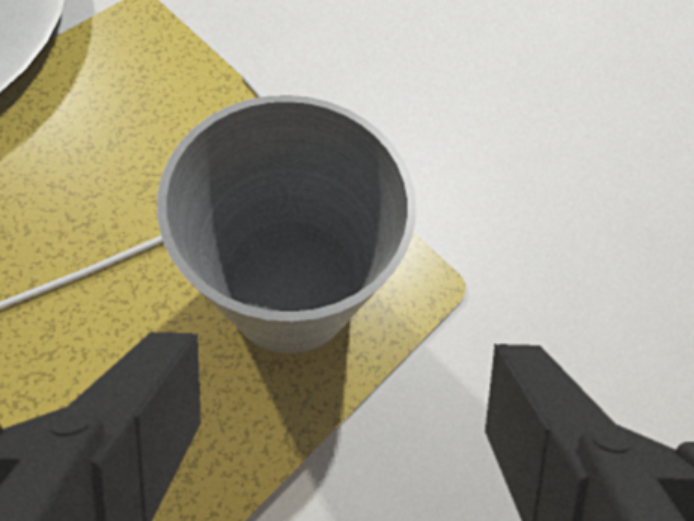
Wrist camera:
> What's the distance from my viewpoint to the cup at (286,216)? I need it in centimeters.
27.1 cm
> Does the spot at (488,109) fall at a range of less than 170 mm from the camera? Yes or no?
no
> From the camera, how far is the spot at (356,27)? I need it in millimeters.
356 mm
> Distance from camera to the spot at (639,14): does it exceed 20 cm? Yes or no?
yes
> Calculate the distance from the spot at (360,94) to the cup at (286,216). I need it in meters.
0.107 m
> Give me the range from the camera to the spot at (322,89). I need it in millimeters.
334 mm
